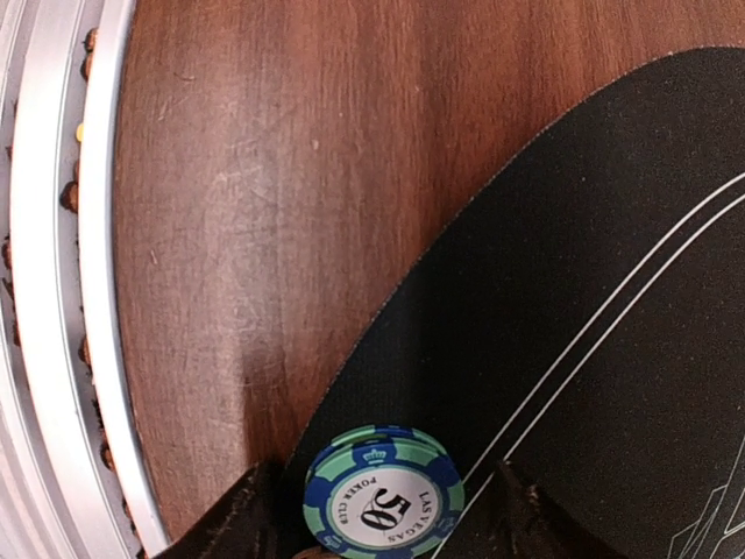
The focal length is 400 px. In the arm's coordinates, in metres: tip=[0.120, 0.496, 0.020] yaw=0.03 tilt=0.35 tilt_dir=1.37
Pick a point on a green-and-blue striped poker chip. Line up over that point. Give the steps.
Green-and-blue striped poker chip: pixel (384, 494)
Spot straight below the gripper: (384, 488)
Gap right in the picture: about -0.001 m
Gap up in the picture: about 0.005 m
Picture right, in the arm's axes = (cos(yaw), sin(yaw)) = (cos(0.03), sin(0.03)) = (1.000, 0.030)
Picture up, in the arm's axes = (-sin(yaw), cos(yaw)) = (-0.030, 1.000)
Move = gap right * picture right + gap up * picture up = -0.001 * (1.000, 0.030) + 0.005 * (-0.030, 1.000) = (-0.001, 0.005) m
New position = tip + move = (0.120, 0.496) + (-0.001, 0.005) = (0.119, 0.501) m
Distance to move = sqrt((-0.001)^2 + 0.005^2) = 0.005 m
Lined up to begin with (within 0.02 m)? 0.005 < 0.02, so yes
